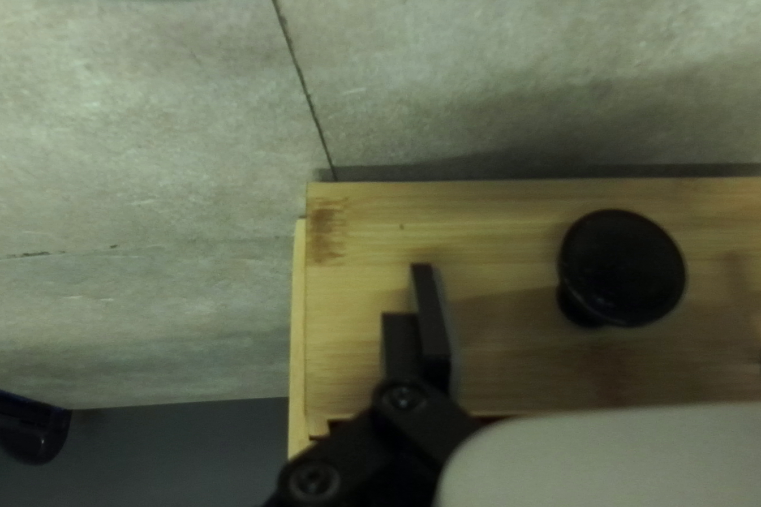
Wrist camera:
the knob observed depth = 160 mm
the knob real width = 34 mm
